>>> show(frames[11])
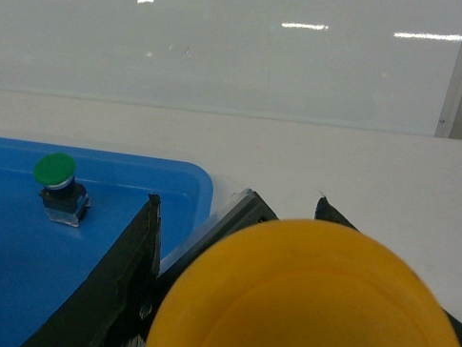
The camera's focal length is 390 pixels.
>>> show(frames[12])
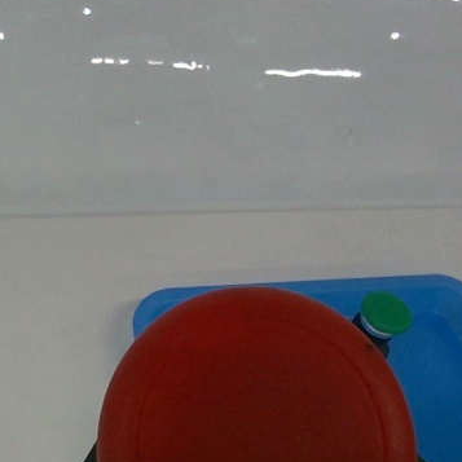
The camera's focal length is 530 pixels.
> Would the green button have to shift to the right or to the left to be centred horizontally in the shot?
Left.
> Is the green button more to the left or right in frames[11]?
Left.
